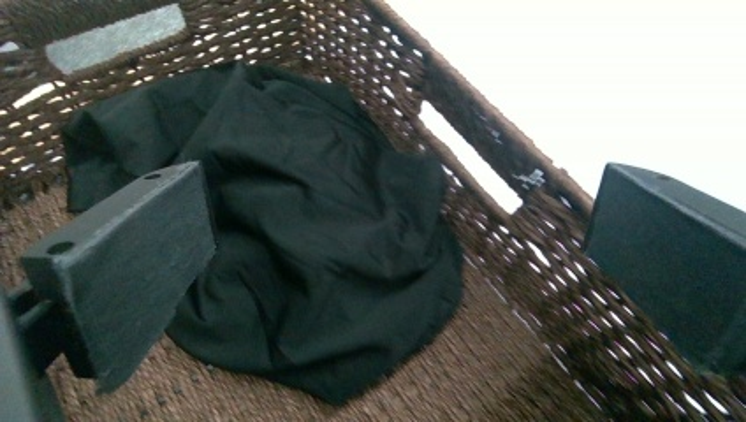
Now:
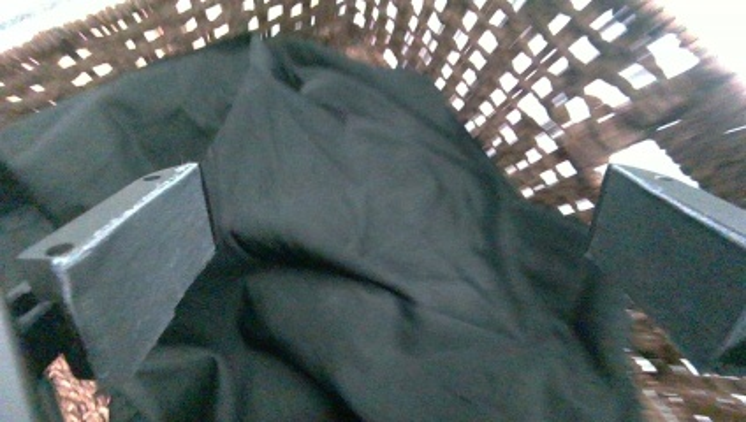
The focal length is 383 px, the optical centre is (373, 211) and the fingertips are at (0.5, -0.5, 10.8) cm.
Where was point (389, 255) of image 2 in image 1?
[299, 166]
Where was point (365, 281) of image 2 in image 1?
[285, 179]
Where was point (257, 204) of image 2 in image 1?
[228, 141]
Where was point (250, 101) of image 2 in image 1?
[230, 93]
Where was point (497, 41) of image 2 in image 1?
[366, 59]
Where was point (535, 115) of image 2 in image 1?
[389, 97]
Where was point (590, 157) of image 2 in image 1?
[414, 116]
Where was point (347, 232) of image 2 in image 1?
[277, 155]
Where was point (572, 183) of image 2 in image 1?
[414, 135]
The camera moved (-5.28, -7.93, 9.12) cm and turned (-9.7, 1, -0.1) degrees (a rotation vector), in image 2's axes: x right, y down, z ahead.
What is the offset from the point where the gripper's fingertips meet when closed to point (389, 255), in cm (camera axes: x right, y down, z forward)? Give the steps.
In image 1: (299, 166)
Lens distortion: small
With the camera's turn undone = (299, 166) rotated by (9.7, -1, 0.1) degrees = (289, 98)
Disparity in y = 98 - 255 = -157 px
Pixels from centre = 98 - 211 = -113 px
Depth = (focal length * move down - pixels from centre * move ahead) / disparity = (383 * (-7.93) - (-113) * 9.12) / (-157) = (-3037.19 - (-1030.56)) / (-157) = -2006.63 / (-157) = 12.8 cm
Right of the camera = (x - centre x) * depth / focal length = (389 - 373) * 12.8 / 383 = 0.5 cm
Down from the camera = (y - centre y) * depth / focal length = (255 - 211) * 12.8 / 383 = 1.5 cm
Offset = (right, down, depth) - fingertips = (0.5, 1.5, 12.8) - (0.5, -0.5, 10.8) = (0.0, 2.0, 2.0) cm
Is that point where the fingertips would close? no
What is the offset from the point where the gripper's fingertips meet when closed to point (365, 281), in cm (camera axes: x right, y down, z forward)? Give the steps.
In image 1: (285, 179)
Lens distortion: small
With the camera's turn undone = (285, 179) rotated by (9.7, -1, 0.1) degrees = (275, 112)
Disparity in y = 112 - 281 = -169 px
Pixels from centre = 112 - 211 = -99 px
Depth = (focal length * move down - pixels from centre * move ahead) / disparity = (383 * (-7.93) - (-99) * 9.12) / (-169) = (-3037.19 - (-902.88)) / (-169) = -2134.31 / (-169) = 12.6 cm
Right of the camera = (x - centre x) * depth / focal length = (365 - 373) * 12.6 / 383 = -0.3 cm
Down from the camera = (y - centre y) * depth / focal length = (281 - 211) * 12.6 / 383 = 2.3 cm
Offset = (right, down, depth) - fingertips = (-0.3, 2.3, 12.6) - (0.5, -0.5, 10.8) = (-0.8, 2.8, 1.8) cm
Is that point where the fingertips would close? no
